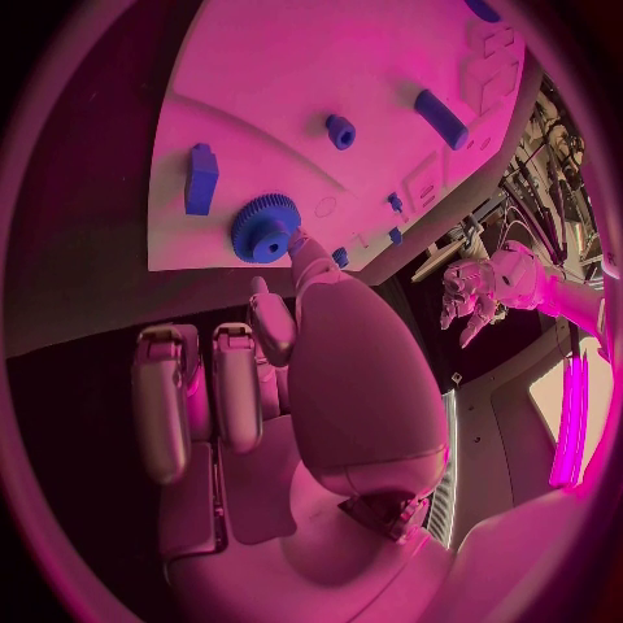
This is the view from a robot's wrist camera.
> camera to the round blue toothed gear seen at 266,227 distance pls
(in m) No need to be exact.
0.12 metres
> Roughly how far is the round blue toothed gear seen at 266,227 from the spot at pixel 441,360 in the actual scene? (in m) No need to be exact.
2.97 metres
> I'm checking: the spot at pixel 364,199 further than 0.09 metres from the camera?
yes
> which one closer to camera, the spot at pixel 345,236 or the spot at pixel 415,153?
the spot at pixel 415,153
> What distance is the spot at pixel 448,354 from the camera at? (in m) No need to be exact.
2.13 metres
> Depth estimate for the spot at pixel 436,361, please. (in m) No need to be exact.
2.18 metres
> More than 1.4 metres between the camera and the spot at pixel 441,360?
yes
